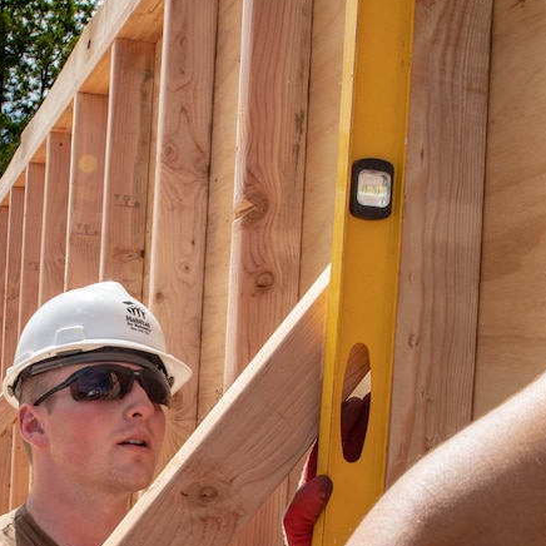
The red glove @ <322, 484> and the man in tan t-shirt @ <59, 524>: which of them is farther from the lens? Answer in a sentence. The man in tan t-shirt is more distant.
